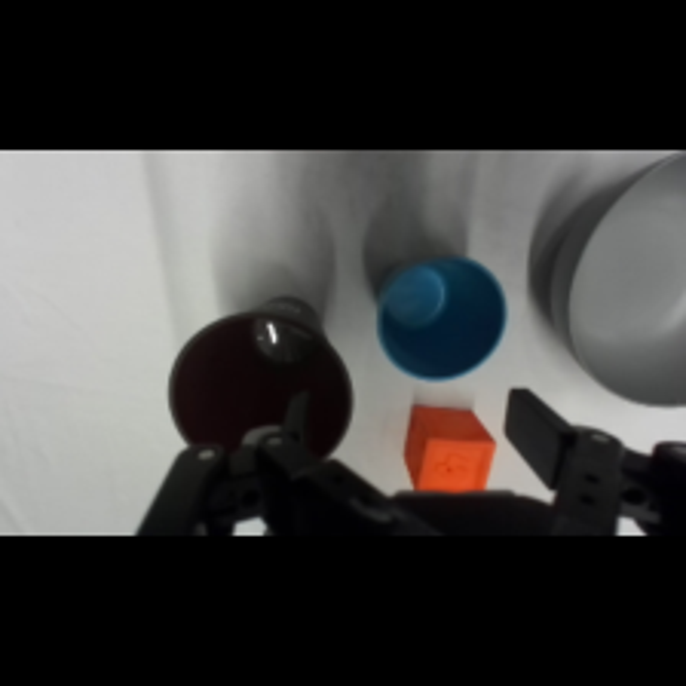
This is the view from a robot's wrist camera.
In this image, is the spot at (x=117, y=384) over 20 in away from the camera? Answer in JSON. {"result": false}
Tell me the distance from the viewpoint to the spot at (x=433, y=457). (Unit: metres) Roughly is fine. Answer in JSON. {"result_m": 0.29}
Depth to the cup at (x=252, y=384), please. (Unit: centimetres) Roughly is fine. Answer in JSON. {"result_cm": 27}
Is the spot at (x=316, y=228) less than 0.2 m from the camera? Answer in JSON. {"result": false}
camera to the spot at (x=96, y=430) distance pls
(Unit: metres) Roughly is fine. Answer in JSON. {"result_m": 0.33}
